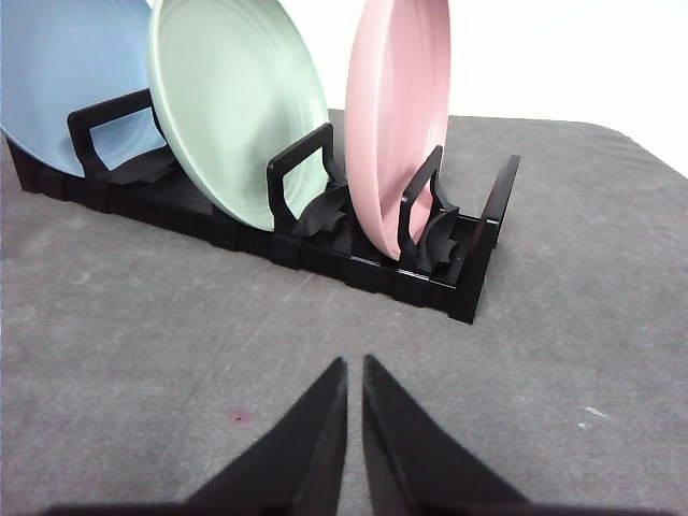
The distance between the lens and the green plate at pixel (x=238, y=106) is 38.2 cm.
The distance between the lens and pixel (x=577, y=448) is 24.8 cm.
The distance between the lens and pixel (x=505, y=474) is 23.3 cm.
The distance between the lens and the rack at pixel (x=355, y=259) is 33.4 cm.
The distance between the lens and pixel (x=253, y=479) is 6.5 cm.
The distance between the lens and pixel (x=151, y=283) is 33.3 cm.
